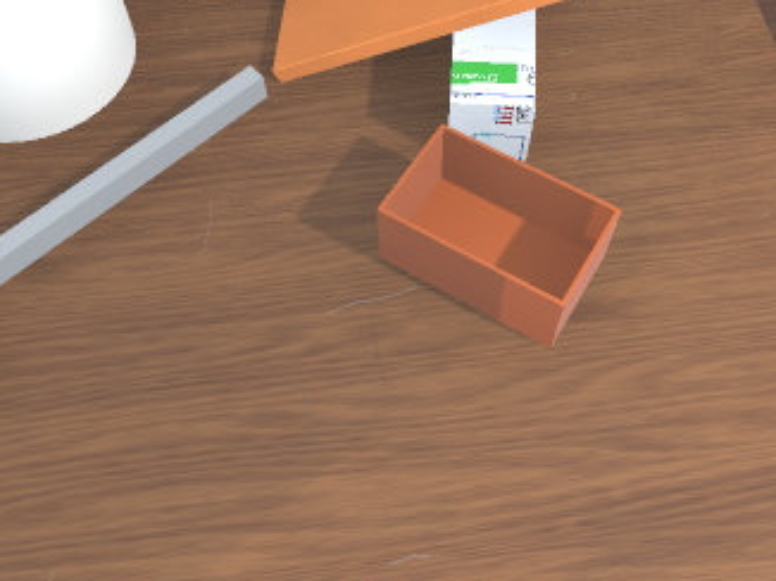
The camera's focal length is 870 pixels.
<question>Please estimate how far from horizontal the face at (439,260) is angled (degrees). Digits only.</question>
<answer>90</answer>
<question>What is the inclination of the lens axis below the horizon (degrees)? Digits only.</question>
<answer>62</answer>
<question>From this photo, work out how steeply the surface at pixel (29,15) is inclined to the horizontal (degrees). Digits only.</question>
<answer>90</answer>
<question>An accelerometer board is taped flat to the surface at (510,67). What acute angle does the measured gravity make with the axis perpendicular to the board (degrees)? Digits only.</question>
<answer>0</answer>
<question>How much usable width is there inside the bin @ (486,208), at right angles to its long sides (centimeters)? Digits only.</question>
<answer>4.0</answer>
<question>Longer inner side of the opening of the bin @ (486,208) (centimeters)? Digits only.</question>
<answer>6.7</answer>
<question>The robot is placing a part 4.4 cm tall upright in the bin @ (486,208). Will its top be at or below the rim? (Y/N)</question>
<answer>N</answer>
